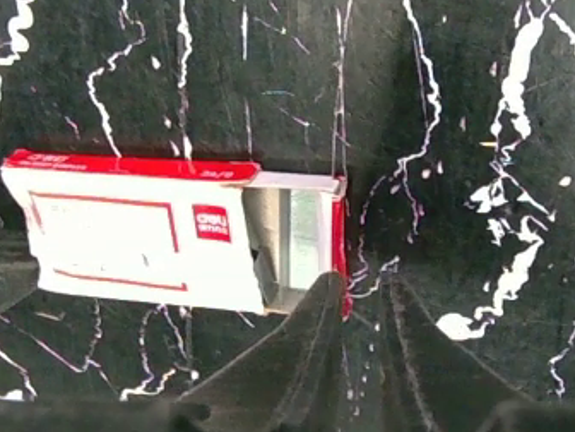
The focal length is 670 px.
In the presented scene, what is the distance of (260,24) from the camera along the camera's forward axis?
15.0 cm

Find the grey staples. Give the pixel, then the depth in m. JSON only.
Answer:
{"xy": [305, 237], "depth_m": 0.168}

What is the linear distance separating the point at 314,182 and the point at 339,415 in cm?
8.3

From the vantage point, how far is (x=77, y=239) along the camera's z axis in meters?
0.183

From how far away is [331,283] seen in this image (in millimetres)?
142

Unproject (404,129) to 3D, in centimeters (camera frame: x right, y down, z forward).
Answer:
(2.7, -2.0, 15.2)

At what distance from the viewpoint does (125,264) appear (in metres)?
0.183

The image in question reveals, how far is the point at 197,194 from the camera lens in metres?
0.164

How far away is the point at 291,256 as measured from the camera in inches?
6.76

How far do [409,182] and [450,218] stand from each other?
14mm

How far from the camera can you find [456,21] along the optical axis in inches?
5.35

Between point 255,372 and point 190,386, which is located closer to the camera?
point 255,372

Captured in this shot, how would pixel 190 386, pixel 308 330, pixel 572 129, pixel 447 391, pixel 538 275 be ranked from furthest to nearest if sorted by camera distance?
1. pixel 190 386
2. pixel 538 275
3. pixel 572 129
4. pixel 308 330
5. pixel 447 391

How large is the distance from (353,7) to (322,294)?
0.061 metres

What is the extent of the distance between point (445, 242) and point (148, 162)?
78 millimetres

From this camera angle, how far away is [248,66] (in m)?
0.156

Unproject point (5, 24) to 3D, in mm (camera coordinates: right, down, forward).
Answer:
(-68, -47, 171)
